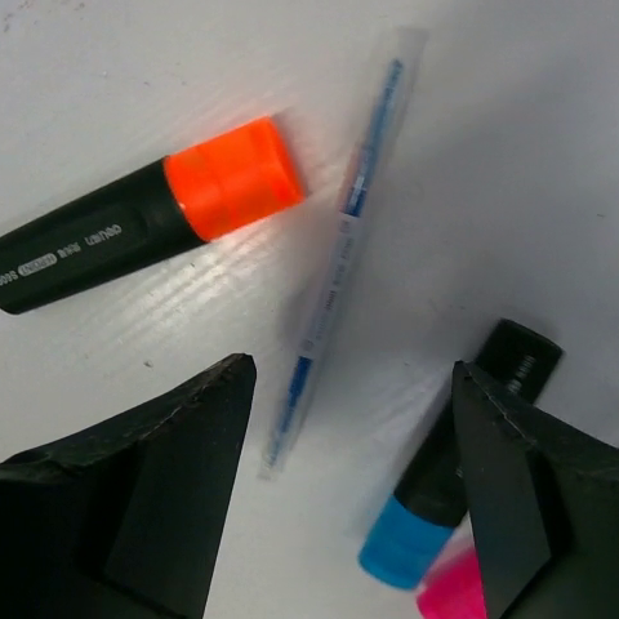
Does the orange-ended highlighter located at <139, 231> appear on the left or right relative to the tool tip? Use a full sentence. In this image, the orange-ended highlighter located at <139, 231> sits on the gripper's left.
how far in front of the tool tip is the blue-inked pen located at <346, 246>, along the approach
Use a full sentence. The remaining forward travel before the fingers are even with the blue-inked pen located at <346, 246> is 0.04 m.
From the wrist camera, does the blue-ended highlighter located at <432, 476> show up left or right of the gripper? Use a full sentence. Compared with the jaws, the blue-ended highlighter located at <432, 476> is off to the right.
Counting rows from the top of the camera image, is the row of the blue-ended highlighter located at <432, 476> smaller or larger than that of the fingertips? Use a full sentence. The row number is larger for the blue-ended highlighter located at <432, 476>.
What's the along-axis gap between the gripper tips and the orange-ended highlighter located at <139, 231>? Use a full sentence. Counting only the direction the gripper points, the orange-ended highlighter located at <139, 231> is ahead of the jaw tips by 0.03 m.
